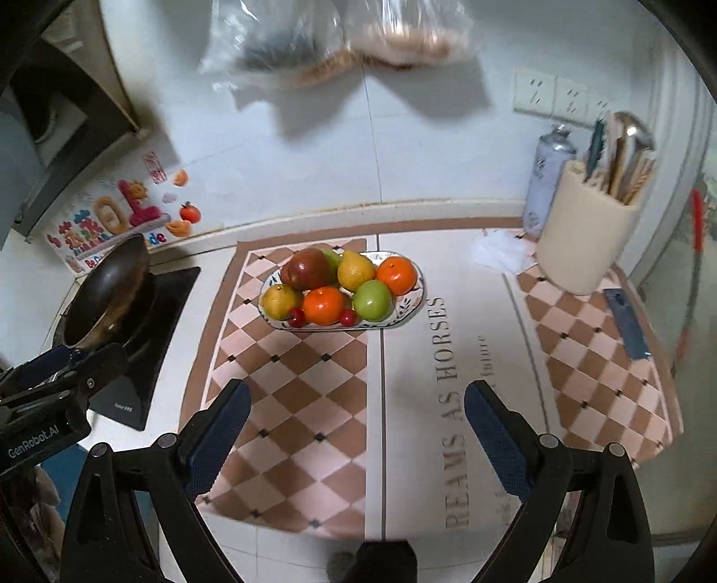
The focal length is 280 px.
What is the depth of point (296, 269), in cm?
40.0
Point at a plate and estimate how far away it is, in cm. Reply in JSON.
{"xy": [407, 304], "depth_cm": 43.1}
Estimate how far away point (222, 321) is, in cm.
48.6
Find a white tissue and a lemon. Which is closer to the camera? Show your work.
White tissue: pixel (501, 251), depth ~ 47.0 cm
Lemon: pixel (357, 270), depth ~ 42.4 cm
Comparison: 42.4 < 47.0
Answer: lemon
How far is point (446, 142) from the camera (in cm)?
43.5
